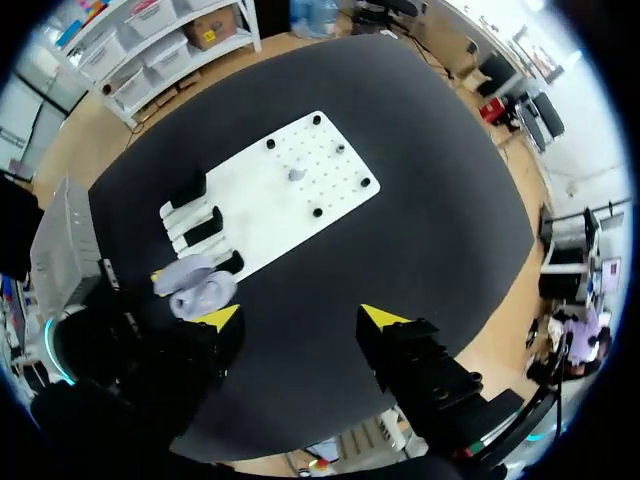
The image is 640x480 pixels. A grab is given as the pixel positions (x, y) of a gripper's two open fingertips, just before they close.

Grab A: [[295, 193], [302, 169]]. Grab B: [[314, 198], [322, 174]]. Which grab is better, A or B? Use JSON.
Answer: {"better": "A", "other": "misses"}

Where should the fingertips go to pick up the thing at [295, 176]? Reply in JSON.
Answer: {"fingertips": [[275, 173], [319, 187]]}

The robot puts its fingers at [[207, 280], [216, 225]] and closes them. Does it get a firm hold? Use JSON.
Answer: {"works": false, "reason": "finger_hits_object"}

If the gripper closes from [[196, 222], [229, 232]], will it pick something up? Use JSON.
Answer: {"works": false, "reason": "slips"}

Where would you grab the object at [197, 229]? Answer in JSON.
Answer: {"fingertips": [[202, 216], [216, 243]]}

